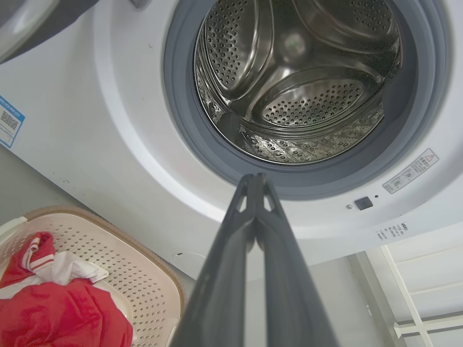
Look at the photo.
Before I go further, how long is the soft bright red fabric garment near column 32, row 258, in m? Roughly is fine. 0.10
Of the soft bright red fabric garment near column 32, row 258 and the basket near column 142, row 282, which has the smaller depth? soft bright red fabric garment
